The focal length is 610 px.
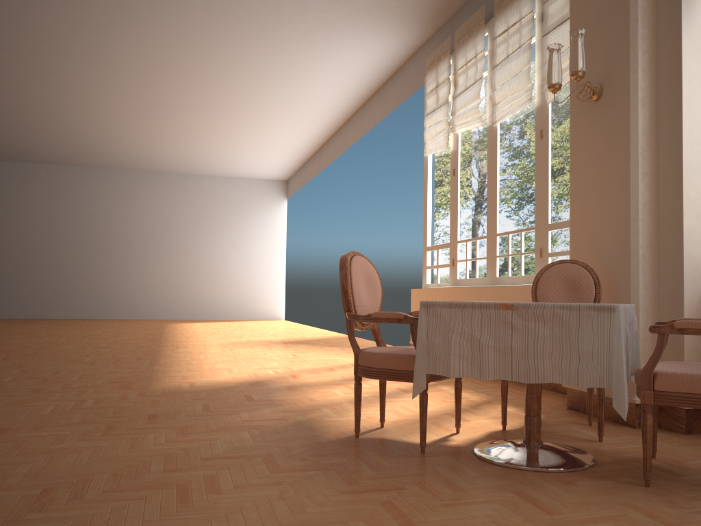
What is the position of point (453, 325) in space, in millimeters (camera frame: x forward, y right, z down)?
(2481, 421, 226)

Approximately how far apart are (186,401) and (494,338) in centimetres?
229

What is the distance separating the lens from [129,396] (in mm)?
4078

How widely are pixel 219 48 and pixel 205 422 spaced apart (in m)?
6.26

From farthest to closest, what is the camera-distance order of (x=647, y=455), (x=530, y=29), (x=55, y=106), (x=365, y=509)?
(x=55, y=106)
(x=530, y=29)
(x=647, y=455)
(x=365, y=509)

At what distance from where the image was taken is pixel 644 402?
227 centimetres

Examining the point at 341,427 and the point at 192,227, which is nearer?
the point at 341,427

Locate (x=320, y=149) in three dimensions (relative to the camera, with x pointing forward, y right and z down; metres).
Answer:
(13.57, -0.68, -2.70)

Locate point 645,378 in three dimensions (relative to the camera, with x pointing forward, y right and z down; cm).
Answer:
(227, 111, 40)

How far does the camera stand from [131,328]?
11994 millimetres

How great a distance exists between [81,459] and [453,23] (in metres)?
6.27

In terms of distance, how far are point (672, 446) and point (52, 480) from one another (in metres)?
2.72

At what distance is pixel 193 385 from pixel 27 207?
13.3 m

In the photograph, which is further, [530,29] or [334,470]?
[530,29]

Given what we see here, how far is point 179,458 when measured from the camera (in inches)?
100

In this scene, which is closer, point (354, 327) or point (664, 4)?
point (354, 327)

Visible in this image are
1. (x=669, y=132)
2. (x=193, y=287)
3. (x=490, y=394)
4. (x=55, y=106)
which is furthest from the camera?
(x=193, y=287)

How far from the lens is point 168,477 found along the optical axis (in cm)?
229

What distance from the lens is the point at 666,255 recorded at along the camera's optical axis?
3.32m

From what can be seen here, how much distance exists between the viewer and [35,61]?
8.75 m

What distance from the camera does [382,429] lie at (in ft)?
10.4

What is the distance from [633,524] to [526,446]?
29.9 inches

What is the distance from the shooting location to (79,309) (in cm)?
1581
